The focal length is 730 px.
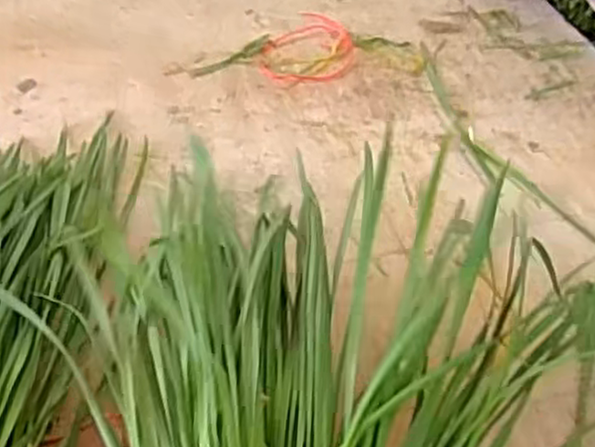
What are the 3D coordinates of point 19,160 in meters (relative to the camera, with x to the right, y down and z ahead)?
(-0.252, -0.058, 0.652)

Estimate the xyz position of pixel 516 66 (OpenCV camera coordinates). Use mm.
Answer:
(227, -164, 762)

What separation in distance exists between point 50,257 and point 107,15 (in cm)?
39.2

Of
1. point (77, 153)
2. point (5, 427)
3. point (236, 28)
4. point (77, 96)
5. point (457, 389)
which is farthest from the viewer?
point (236, 28)

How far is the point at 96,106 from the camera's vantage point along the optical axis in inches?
28.41

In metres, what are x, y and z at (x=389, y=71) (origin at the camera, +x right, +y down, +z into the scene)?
(0.095, -0.158, 0.760)

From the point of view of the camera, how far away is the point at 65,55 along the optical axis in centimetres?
78.2

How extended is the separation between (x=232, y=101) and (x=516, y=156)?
27.9 centimetres

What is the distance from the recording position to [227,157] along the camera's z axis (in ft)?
2.193

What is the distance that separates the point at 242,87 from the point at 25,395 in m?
0.398

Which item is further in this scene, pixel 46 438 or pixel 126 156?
pixel 126 156

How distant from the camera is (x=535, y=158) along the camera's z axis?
66.7 cm

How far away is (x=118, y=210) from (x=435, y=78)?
35.1 centimetres

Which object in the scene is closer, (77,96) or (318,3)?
(77,96)

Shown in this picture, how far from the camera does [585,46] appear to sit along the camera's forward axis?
0.785 m

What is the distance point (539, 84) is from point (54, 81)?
1.632ft

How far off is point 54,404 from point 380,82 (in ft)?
1.480

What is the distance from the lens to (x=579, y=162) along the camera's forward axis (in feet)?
2.164

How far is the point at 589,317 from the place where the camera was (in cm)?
53.5

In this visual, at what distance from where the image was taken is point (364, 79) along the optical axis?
75.3cm

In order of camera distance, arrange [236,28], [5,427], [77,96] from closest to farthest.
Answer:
[5,427], [77,96], [236,28]

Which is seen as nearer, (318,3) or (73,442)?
(73,442)

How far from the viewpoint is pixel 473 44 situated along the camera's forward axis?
78.9 centimetres
